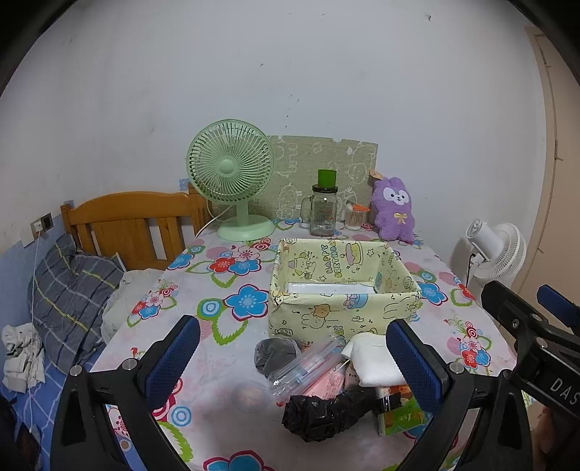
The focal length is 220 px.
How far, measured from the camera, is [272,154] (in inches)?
19.04

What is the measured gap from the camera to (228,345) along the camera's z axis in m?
0.29

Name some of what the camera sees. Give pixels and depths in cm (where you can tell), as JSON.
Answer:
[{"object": "wooden headboard", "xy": [127, 221], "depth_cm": 73.4}, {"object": "yellow fabric box", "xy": [340, 290]}, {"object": "tabletop", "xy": [225, 347], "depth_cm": 28.6}, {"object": "white wall", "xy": [290, 73], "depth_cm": 52.8}, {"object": "green fan", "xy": [232, 174], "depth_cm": 47.2}]

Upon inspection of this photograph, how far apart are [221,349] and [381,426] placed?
0.23 meters

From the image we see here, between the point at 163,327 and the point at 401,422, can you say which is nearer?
the point at 401,422

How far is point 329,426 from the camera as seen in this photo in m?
0.16

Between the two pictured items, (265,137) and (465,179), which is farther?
(465,179)

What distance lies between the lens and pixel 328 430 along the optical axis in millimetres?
160

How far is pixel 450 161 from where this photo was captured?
0.63 metres

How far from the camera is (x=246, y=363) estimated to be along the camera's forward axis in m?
0.27

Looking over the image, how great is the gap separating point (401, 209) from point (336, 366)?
519mm

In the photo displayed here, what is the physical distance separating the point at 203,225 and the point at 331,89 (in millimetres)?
625

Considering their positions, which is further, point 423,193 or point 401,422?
point 423,193

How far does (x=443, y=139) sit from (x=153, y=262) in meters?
1.25

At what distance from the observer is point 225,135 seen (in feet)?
1.43

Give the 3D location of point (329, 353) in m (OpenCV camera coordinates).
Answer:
(0.045, 0.120, 0.247)

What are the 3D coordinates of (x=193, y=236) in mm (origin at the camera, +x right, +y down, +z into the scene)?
(-376, -65, 784)

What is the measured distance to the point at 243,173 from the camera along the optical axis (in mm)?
479
